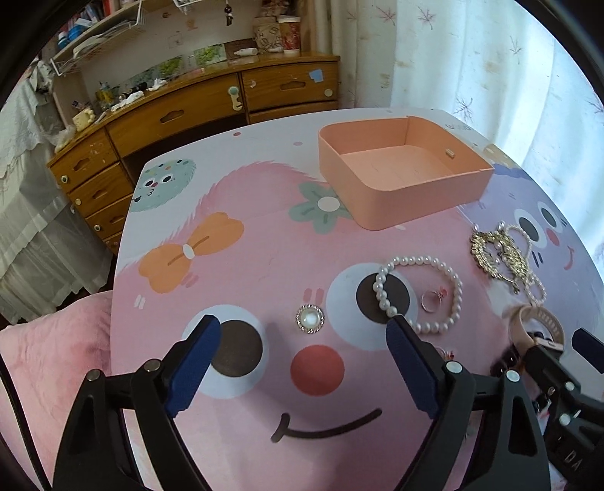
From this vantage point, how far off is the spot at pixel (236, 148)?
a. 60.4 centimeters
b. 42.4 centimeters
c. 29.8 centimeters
c.

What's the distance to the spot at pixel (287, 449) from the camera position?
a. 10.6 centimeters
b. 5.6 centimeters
a.

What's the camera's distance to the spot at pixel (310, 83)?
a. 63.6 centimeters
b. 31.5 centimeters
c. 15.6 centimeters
a.

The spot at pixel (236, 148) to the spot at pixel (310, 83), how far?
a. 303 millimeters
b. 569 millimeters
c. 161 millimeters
b.

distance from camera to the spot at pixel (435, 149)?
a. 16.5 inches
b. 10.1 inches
b.

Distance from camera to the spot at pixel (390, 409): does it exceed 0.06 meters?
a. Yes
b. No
a.

